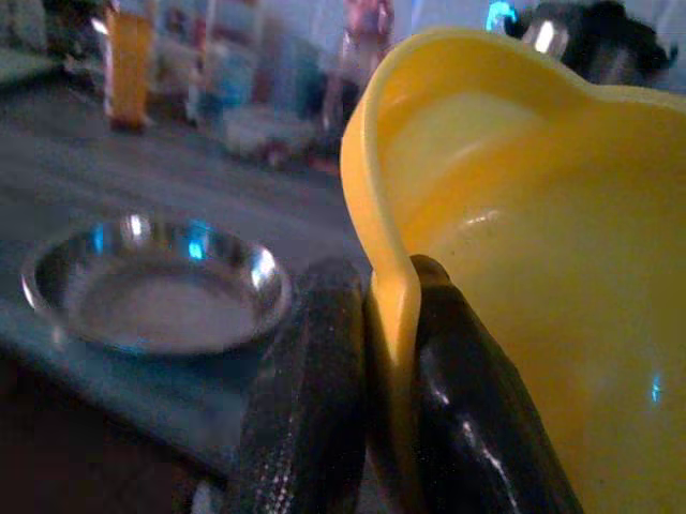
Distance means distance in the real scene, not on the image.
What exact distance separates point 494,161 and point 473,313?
0.265ft

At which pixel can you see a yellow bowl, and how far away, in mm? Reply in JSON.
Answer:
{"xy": [515, 246], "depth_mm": 138}

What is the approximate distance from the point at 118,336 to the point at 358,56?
526mm

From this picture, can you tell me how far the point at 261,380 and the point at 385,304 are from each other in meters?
0.022

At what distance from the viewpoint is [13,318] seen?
0.248 m

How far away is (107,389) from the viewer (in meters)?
0.225

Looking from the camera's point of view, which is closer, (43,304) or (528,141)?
(528,141)

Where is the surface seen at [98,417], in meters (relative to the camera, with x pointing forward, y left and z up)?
(0.227, 0.129, -0.088)

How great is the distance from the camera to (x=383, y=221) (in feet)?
0.226

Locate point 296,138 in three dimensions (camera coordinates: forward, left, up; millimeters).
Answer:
(605, 65, 155)

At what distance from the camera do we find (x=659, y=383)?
0.133m

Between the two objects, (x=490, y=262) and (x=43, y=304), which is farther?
(x=43, y=304)

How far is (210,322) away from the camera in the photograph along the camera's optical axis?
28.0cm

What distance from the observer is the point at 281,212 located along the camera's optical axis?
1.544 ft

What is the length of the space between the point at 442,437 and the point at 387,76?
0.061 meters

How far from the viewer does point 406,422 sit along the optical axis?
6.3 cm

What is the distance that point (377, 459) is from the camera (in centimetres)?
6.7

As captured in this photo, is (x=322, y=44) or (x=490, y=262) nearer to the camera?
(x=490, y=262)
